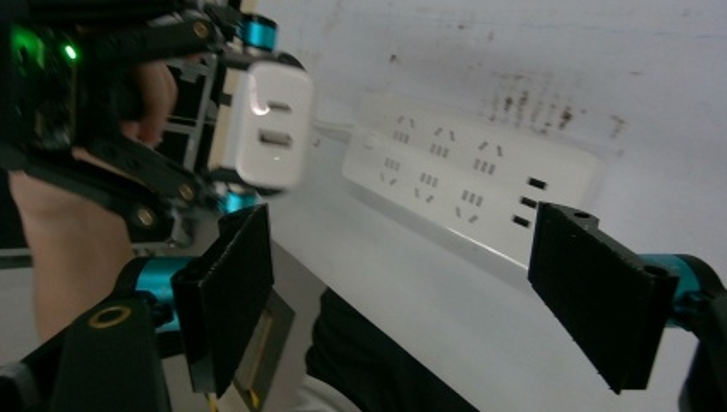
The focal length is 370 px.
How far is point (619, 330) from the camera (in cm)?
7.3
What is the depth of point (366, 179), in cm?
35.7
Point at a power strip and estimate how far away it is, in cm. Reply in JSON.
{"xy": [470, 172], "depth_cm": 28.5}
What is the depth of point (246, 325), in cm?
8.5
